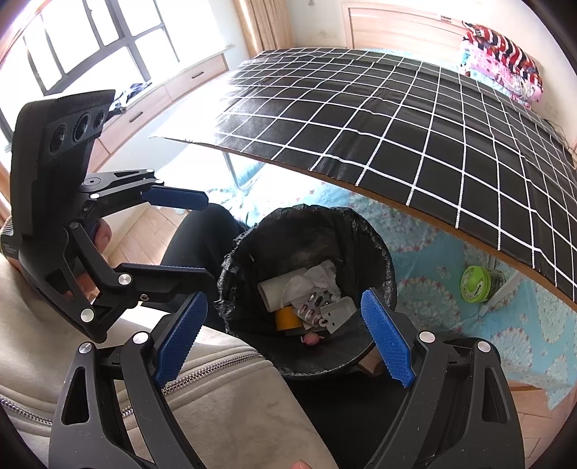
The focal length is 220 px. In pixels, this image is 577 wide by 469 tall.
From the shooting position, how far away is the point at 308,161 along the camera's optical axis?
214 millimetres

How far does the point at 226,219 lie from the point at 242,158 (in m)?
0.292

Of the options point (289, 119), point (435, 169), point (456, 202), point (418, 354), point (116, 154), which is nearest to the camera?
point (418, 354)

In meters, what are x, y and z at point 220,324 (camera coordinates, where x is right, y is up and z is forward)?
(-0.101, -0.135, 0.306)

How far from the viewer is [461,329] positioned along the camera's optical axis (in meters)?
0.306

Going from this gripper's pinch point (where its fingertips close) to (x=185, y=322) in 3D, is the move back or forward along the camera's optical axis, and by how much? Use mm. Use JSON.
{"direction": "back", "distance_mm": 43}

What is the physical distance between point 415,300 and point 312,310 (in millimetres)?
201

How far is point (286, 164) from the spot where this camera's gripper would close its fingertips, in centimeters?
14.3

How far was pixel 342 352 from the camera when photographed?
0.248 m

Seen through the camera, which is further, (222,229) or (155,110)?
(155,110)

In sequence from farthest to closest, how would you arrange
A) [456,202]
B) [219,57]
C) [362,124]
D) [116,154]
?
1. [219,57]
2. [116,154]
3. [362,124]
4. [456,202]

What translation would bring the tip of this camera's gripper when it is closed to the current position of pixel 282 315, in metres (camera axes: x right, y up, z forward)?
(-0.011, -0.105, 0.245)

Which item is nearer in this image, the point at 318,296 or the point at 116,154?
the point at 318,296

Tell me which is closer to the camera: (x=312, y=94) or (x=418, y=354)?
(x=418, y=354)

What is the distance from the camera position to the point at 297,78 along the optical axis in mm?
343

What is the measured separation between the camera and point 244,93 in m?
0.349

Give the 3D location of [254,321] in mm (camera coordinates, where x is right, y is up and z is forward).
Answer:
(-49, -126, 306)

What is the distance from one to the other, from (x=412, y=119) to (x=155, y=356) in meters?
0.320

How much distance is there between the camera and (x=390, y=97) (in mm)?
255

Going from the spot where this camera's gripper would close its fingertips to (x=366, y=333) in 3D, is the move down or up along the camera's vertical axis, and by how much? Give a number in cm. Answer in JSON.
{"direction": "down", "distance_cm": 8.3}

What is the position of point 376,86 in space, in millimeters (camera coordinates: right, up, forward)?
(144, 241, 279)

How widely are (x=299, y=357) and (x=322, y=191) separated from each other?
0.372 meters

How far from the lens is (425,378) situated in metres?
0.049

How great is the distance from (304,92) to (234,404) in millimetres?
393

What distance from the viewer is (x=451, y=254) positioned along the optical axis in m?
0.369

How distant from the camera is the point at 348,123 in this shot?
0.232 metres

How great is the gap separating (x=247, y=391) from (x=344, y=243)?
241 mm
